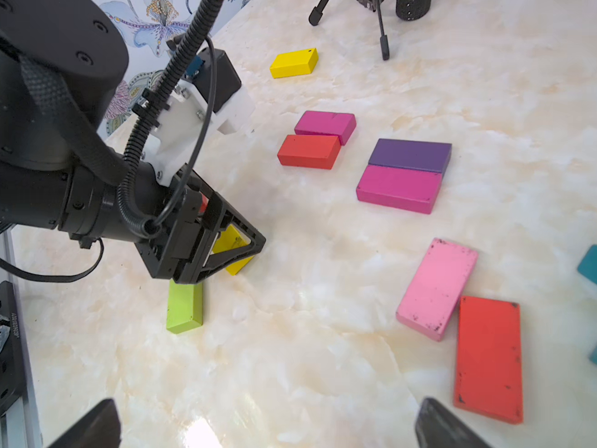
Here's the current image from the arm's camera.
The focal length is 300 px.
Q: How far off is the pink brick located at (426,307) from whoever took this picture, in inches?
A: About 7.8 in.
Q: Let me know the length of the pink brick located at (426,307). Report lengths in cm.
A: Looks like 6.2 cm.
